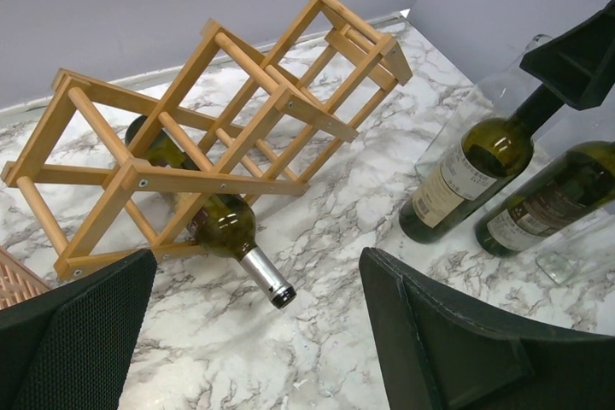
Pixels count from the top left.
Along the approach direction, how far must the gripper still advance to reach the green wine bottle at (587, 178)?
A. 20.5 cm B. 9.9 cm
A

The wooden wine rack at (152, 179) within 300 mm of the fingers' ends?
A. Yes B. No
A

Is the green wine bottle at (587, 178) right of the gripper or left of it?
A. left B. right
B

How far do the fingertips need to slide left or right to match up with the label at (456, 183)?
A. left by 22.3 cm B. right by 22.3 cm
B

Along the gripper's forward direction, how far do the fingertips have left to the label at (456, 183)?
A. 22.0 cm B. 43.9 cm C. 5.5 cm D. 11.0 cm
A

